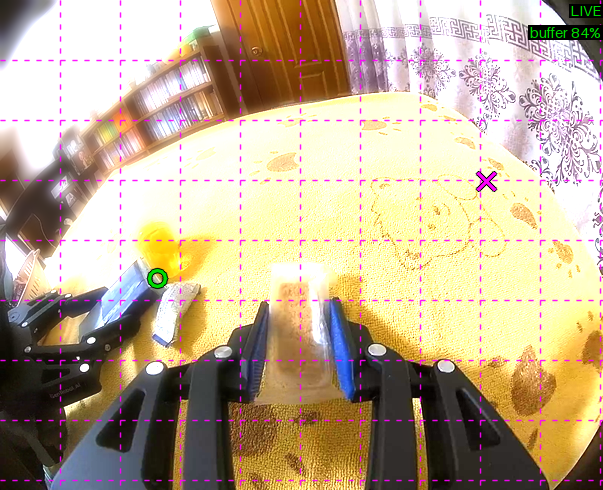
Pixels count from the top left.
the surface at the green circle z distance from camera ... 162 millimetres
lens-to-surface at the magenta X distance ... 163 millimetres
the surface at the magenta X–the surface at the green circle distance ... 309 millimetres
